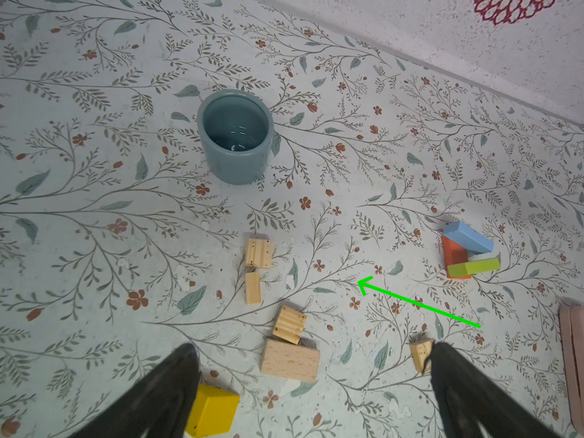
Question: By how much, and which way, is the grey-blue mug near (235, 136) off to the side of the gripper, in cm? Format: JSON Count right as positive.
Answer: {"right_cm": -9.9}

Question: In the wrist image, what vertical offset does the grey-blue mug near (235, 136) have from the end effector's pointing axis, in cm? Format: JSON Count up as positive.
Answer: {"up_cm": 3.3}

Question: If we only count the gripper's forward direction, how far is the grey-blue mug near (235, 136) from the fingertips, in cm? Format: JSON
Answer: {"value_cm": 26.2}

